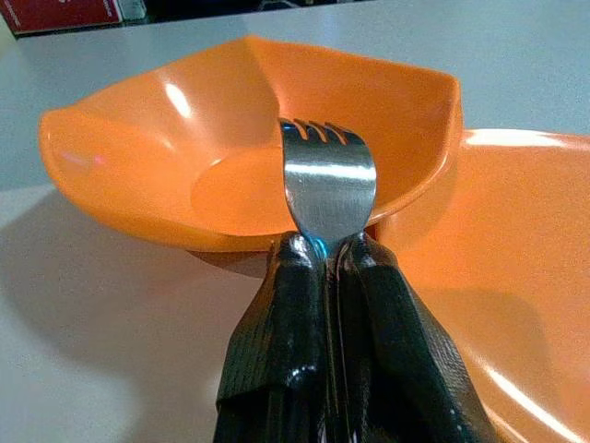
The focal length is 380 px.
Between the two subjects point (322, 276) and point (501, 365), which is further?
point (501, 365)

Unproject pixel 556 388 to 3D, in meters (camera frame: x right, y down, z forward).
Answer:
(0.083, 0.054, 0.122)

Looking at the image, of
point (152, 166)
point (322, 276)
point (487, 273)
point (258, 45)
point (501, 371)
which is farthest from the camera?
point (258, 45)

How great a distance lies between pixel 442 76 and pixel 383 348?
0.168 meters

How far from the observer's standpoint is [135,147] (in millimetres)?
199

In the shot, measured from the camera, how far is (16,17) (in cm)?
50.9

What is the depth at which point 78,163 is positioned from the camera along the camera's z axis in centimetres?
16.2

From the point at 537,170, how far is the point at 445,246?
0.288ft

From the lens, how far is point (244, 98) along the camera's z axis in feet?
0.802

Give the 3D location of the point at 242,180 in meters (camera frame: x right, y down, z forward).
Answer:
(-0.033, -0.025, 0.223)

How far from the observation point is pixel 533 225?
0.180 m

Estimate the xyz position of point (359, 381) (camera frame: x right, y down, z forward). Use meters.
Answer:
(0.010, 0.027, 0.063)

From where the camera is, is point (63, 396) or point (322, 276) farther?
point (63, 396)

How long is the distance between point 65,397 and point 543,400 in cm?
16.0

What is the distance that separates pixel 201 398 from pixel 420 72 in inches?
7.25

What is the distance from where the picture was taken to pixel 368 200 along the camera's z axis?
0.360 ft

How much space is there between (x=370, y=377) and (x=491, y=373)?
86 millimetres

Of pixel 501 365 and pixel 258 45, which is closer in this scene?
pixel 501 365

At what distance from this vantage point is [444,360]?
0.061 meters

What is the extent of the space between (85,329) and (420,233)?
0.492 feet

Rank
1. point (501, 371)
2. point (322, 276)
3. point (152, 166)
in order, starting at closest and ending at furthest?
point (322, 276)
point (501, 371)
point (152, 166)

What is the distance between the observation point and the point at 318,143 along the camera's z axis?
11.8 centimetres

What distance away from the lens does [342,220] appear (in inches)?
4.23
